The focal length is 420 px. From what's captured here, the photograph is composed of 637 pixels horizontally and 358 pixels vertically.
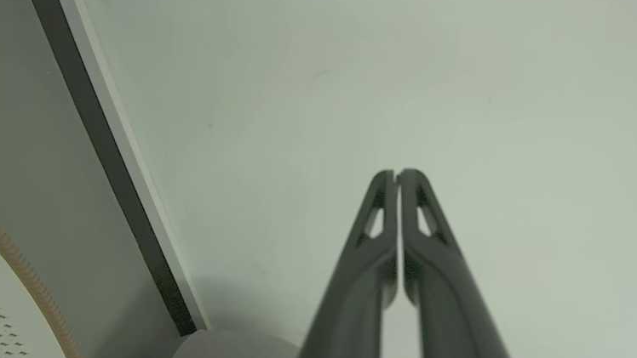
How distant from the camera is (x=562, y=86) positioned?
0.516m

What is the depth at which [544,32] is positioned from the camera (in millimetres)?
483

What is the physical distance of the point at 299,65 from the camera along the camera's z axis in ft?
1.882

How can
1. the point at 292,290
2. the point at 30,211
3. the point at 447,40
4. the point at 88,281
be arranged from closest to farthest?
the point at 447,40
the point at 30,211
the point at 88,281
the point at 292,290

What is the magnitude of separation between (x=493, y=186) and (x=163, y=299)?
668mm

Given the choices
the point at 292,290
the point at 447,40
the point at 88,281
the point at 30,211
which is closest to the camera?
the point at 447,40

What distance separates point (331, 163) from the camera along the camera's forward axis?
65.1 centimetres

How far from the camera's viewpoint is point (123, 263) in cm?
77.7

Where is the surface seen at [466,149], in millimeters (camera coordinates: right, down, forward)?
(221, -44, 595)

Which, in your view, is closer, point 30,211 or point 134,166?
point 30,211

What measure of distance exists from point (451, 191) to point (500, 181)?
7.7 cm

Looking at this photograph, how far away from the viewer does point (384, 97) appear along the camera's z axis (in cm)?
57.4

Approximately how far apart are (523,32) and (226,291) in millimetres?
699

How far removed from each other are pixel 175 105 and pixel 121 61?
0.301 feet

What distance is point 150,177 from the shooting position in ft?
2.390

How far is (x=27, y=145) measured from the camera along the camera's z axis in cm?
59.5

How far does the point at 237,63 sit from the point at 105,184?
0.319 m

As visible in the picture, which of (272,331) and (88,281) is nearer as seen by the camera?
(88,281)

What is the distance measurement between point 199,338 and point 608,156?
72.5cm

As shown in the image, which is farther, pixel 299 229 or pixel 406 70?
pixel 299 229

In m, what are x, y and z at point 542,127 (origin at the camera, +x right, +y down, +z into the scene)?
(0.322, -0.074, 0.553)

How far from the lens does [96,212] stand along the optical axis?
0.714 m

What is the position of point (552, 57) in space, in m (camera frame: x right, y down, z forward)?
(0.308, -0.161, 0.498)
